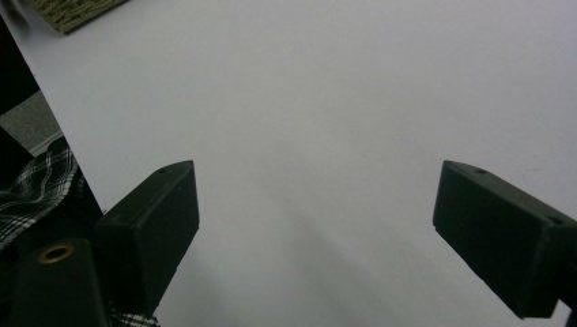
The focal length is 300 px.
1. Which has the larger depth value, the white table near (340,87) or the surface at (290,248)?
The white table near (340,87).
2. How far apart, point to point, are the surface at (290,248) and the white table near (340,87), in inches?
5.1 inches.
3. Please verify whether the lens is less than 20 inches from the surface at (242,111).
Yes.
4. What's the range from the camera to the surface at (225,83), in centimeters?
25.5 centimeters.
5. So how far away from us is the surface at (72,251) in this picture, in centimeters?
6.2 centimeters.
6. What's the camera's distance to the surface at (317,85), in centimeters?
23.9 centimeters.
